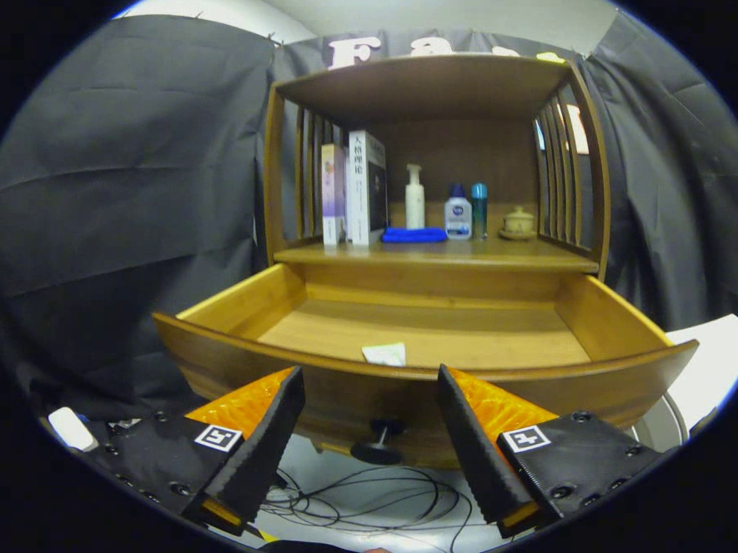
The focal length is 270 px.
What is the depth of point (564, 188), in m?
0.425
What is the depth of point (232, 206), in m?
0.884
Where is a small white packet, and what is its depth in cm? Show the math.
Location: (384, 354)
Edges: (364, 356), (405, 354)
Span in the image = sqrt((405 - 364)**2 + (356 - 354)**2) = 41 px
Real span ~ 5.0 cm
Distance from the camera = focal length * real span / span in the image = 270 * 5.0 / 41 = 32.9 cm
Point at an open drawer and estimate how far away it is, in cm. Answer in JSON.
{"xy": [421, 332], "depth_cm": 38.2}
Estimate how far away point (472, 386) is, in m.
0.115
